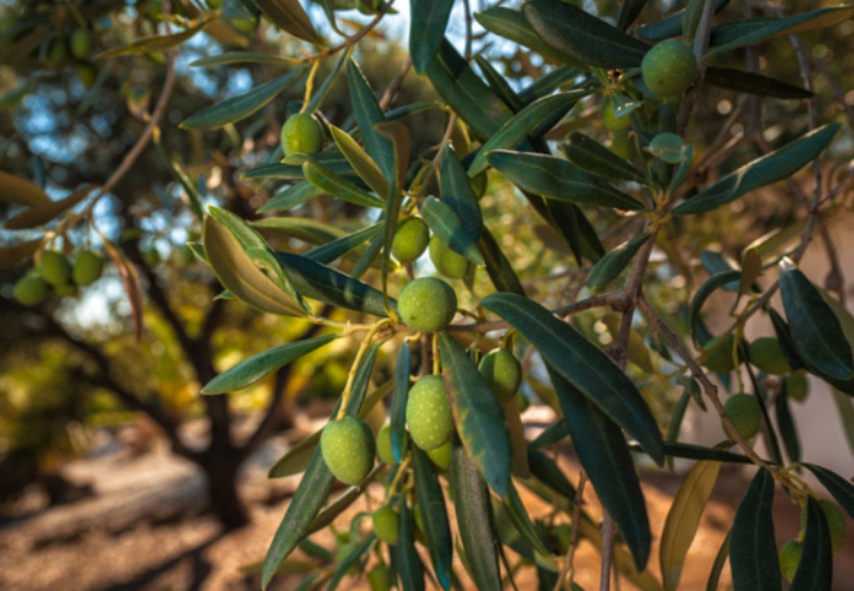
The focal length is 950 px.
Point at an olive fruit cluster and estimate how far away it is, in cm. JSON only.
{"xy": [57, 276], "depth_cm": 44.2}
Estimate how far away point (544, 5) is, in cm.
28.8
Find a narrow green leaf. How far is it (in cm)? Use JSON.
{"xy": [606, 465], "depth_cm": 24.8}
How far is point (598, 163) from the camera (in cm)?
29.0
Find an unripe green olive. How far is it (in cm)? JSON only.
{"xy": [429, 414], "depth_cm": 25.7}
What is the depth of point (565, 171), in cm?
28.5
